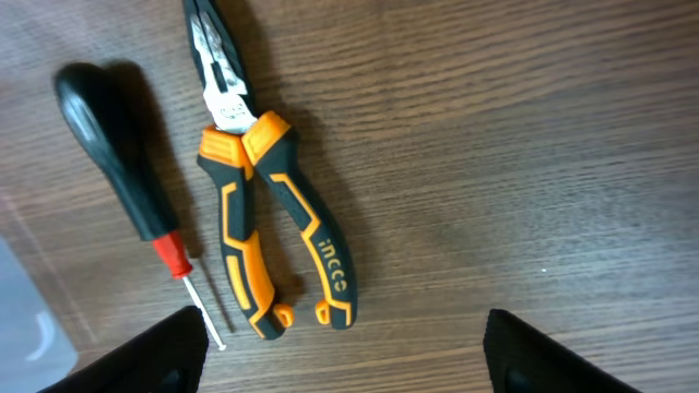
distance gripper fingertips→the black-and-red screwdriver in millimetres? Roughly is fine. Just the number. 122
